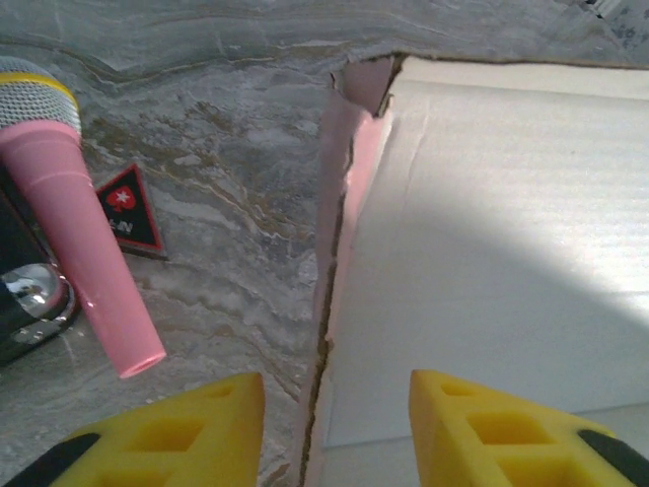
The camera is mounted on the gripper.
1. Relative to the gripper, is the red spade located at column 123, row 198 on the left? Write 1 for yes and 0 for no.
1
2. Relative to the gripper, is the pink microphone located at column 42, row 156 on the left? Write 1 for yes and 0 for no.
1
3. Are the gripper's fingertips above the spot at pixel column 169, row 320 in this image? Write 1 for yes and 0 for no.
0
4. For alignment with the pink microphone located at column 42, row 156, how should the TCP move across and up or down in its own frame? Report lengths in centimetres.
left by 14.2 centimetres, up by 2.8 centimetres
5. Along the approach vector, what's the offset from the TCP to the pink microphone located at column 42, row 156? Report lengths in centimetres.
12.0 centimetres
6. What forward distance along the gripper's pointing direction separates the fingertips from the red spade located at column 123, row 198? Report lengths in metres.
0.149 metres
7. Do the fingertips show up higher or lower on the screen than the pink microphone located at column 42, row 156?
lower
